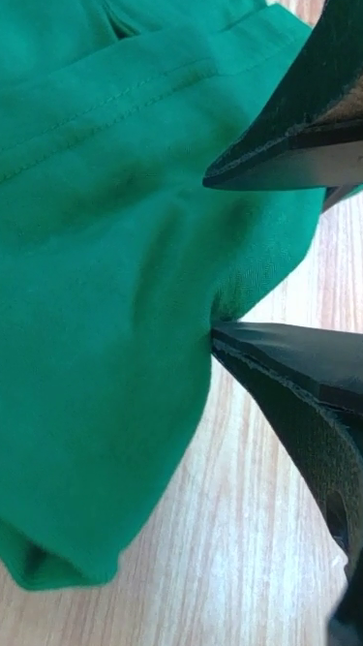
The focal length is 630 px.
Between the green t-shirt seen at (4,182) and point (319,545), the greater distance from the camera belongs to point (319,545).
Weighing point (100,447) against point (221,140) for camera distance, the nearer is point (100,447).
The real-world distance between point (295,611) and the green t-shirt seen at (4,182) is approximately 0.128 m.
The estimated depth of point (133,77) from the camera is 0.183 m.
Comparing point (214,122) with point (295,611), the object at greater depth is point (214,122).
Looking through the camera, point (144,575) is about 0.142 m away.
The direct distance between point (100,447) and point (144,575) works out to 0.030 m.
